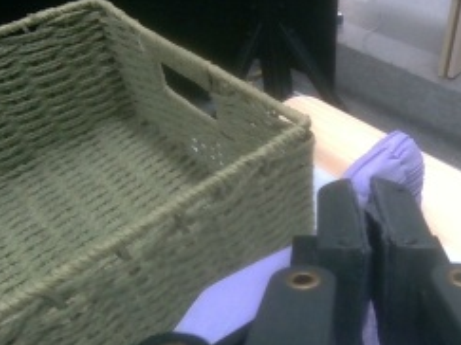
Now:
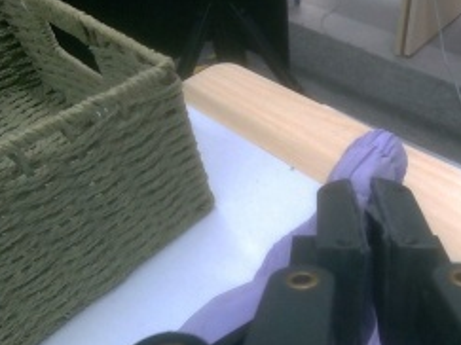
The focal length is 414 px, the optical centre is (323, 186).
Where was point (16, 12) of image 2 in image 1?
[126, 52]
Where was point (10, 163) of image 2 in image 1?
[173, 223]
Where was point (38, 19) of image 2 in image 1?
[152, 61]
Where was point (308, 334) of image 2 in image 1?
on the gripper
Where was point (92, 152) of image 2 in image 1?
[235, 207]
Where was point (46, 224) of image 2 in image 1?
[188, 275]
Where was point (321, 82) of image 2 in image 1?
[364, 102]
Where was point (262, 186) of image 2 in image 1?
hidden
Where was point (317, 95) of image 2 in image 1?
[360, 115]
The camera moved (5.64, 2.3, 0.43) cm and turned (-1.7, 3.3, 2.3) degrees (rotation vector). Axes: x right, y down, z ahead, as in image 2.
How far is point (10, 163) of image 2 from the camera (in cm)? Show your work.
In image 1: (173, 223)
Lens distortion: small
Corrected for the turn = (173, 223) rotated by (1.7, -3.3, -2.3) degrees = (147, 218)
Shift in x = 147 - 10 = 137 px
Pixels from centre = 147 - 323 = -176 px
Depth = (focal length · move right - pixels from centre · move ahead) / shift = (414 · 5.64 - (-176) · 0.43) / 137 = (2334.96 - (-75.68)) / 137 = 2410.64 / 137 = 17.6 cm
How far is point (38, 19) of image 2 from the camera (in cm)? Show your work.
In image 1: (152, 61)
Lens distortion: small
Corrected for the turn = (152, 61) rotated by (1.7, -3.3, -2.3) degrees = (116, 52)
Shift in x = 116 - 38 = 78 px
Pixels from centre = 116 - 323 = -207 px
Depth = (focal length · move right - pixels from centre · move ahead) / shift = (414 · 5.64 - (-207) · 0.43) / 78 = (2334.96 - (-89.01)) / 78 = 2423.97 / 78 = 31.1 cm
